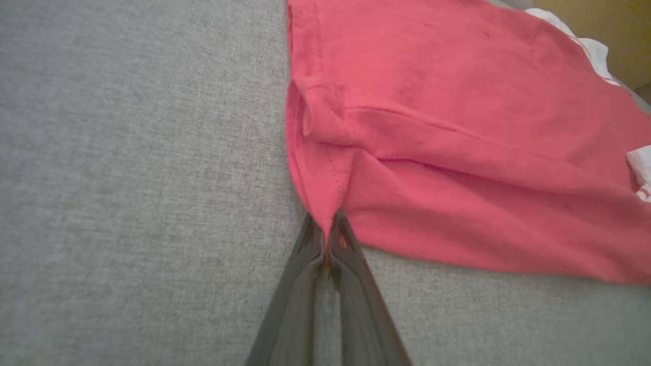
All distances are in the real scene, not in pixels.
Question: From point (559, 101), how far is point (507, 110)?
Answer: About 7.2 centimeters.

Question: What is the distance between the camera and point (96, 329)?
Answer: The depth is 7.0 centimeters.

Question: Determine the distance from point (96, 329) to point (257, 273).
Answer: The distance is about 4.9 centimeters.

